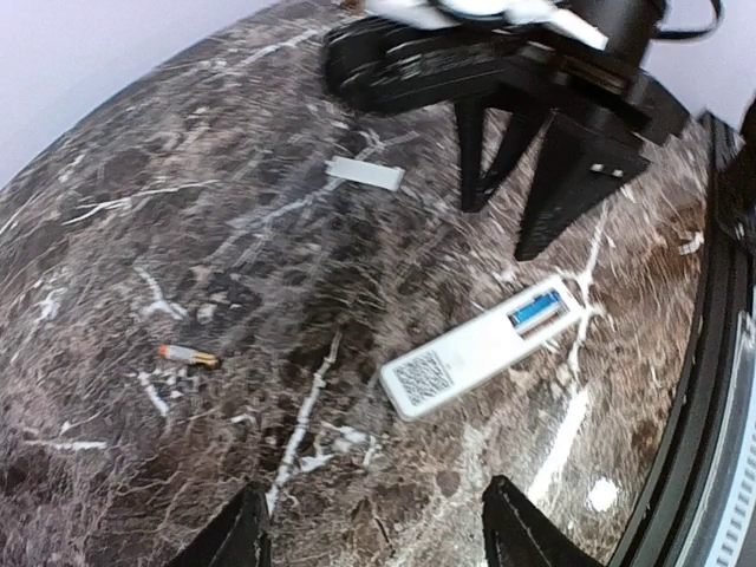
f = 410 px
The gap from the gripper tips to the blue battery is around 21 cm.
